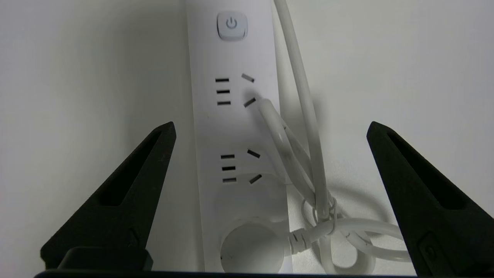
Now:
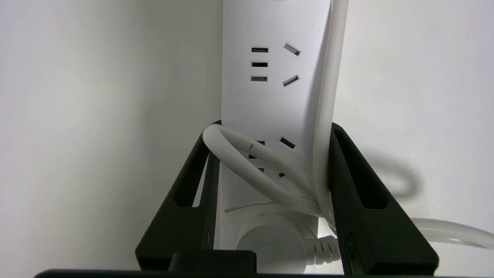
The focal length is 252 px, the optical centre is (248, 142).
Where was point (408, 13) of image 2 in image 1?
[361, 62]
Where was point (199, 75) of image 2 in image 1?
[178, 120]
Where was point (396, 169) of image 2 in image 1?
[362, 199]
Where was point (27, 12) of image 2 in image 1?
[15, 67]
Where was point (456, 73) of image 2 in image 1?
[405, 112]
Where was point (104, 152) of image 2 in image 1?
[85, 196]
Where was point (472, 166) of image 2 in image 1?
hidden
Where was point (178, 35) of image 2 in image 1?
[158, 84]
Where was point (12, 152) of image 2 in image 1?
out of view
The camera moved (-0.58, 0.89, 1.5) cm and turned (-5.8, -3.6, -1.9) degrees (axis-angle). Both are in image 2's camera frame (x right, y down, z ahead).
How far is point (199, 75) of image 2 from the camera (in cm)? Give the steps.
Same point in image 1: (178, 120)
Lens distortion: small
Without the rotation = (178, 120) rotated by (5.8, 3.6, 1.9) degrees = (195, 92)
Shift in y = 92 − 75 = 17 px
Pixels from centre = 92 − 142 = -50 px
Depth = (focal length × move down − pixels from centre × move ahead) / shift = (252 × 0.89 − (-50) × 1.5) / 17 = (224.28 − (-75)) / 17 = 299.28 / 17 = 17.6 cm
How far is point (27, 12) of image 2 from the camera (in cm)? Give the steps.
Same point in image 1: (15, 67)
Lens distortion: small
Without the rotation = (15, 67) rotated by (5.8, 3.6, 1.9) degrees = (38, 36)
Shift in y = 36 − 12 = 24 px
Pixels from centre = 36 − 142 = -106 px
Depth = (focal length × move down − pixels from centre × move ahead) / shift = (252 × 0.89 − (-106) × 1.5) / 24 = (224.28 − (-159)) / 24 = 383.28 / 24 = 16.0 cm
